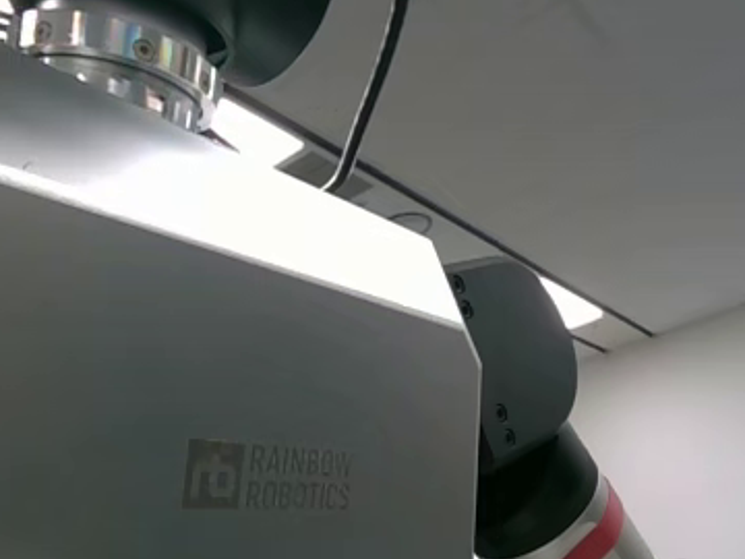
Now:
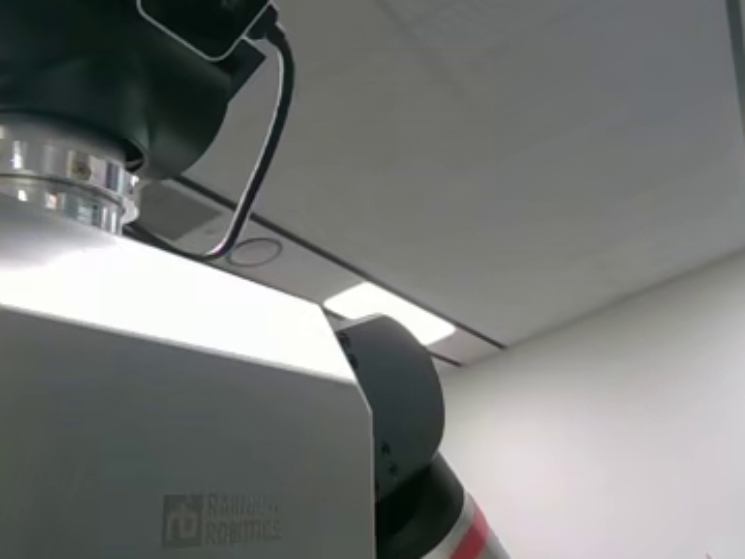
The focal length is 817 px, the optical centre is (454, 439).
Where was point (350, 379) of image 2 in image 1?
[457, 324]
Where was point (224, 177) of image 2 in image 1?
[378, 149]
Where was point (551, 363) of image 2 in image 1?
[702, 354]
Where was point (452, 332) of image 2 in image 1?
[598, 316]
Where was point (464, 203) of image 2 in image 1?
[620, 182]
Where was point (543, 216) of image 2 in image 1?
[704, 197]
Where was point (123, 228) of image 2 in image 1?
[199, 132]
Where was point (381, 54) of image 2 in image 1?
[543, 22]
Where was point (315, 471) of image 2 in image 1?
[403, 430]
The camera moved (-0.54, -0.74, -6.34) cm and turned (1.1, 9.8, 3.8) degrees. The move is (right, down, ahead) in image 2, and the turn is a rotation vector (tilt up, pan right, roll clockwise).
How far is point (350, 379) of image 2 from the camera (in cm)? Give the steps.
In image 1: (457, 324)
Lens distortion: small
Without the rotation = (457, 324) rotated by (-1.1, -9.8, -3.8) degrees = (309, 343)
Parallax in x = 309 - 350 = -41 px
Pixels from centre = 309 - 454 = -145 px
Depth = (focal length × move right - pixels from centre × move ahead) / parallax = (817 × (-0.54) - (-145) × (-6.34)) / (-41) = (-441.18 - 919.3) / (-41) = -1360.48 / (-41) = 33.2 cm
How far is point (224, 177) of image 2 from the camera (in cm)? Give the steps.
In image 1: (378, 149)
Lens distortion: small
Without the rotation = (378, 149) rotated by (-1.1, -9.8, -3.8) degrees = (215, 168)
Parallax in x = 215 - 224 = -9 px, too small to triangulate
Estimated depth ≈ 280.5 cm
